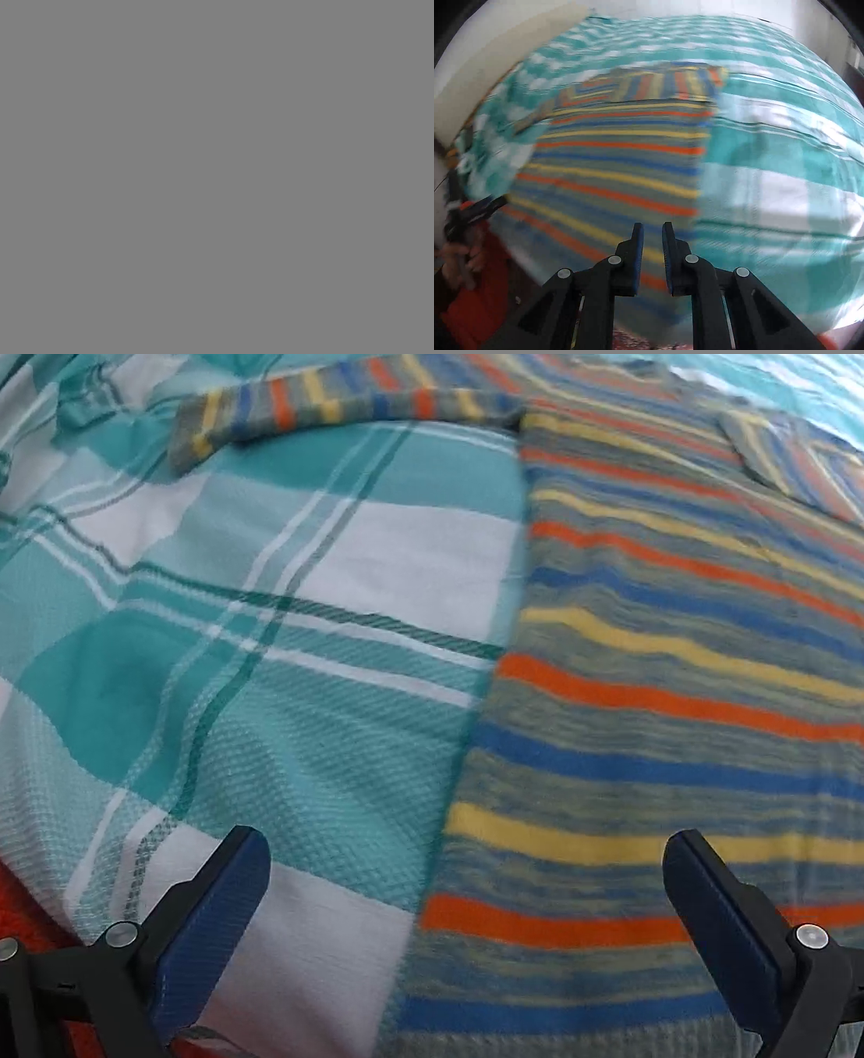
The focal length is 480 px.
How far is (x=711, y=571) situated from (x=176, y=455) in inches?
12.18

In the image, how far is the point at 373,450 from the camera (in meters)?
0.234

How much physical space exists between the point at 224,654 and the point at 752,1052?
214 mm

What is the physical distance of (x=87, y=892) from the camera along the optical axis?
0.335ft

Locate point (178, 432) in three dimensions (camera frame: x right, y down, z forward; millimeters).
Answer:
(-172, -178, 249)

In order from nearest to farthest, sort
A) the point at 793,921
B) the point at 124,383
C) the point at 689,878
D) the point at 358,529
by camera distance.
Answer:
the point at 689,878 → the point at 793,921 → the point at 358,529 → the point at 124,383

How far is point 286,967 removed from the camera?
101mm

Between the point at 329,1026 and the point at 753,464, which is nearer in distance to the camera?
the point at 329,1026

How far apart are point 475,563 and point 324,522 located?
0.238 feet

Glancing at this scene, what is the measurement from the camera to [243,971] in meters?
0.101

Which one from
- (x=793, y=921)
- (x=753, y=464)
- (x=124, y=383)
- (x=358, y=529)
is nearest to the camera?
(x=793, y=921)

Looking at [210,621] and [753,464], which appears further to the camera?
[753,464]

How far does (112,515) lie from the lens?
0.216 m

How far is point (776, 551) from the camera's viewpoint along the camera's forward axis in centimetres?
19.8

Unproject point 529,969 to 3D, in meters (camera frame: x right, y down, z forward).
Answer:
(0.023, 0.067, 0.107)

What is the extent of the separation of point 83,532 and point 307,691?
182mm

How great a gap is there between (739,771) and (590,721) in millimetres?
57

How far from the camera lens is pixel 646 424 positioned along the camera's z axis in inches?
10.33

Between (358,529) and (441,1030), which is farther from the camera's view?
(358,529)

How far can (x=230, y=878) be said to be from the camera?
8.8cm

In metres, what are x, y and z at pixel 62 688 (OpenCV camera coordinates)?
(-0.134, -0.005, 0.137)

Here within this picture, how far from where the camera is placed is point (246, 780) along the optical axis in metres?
0.126

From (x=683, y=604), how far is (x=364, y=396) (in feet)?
0.755
